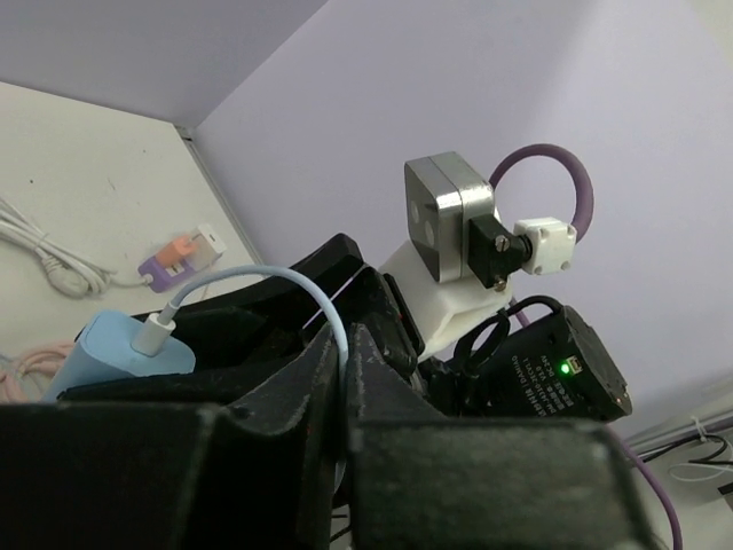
Compute the distance between the fingertips and the light blue charger at [103, 355]. Tell me briefly.
About 3.5 inches straight-line.
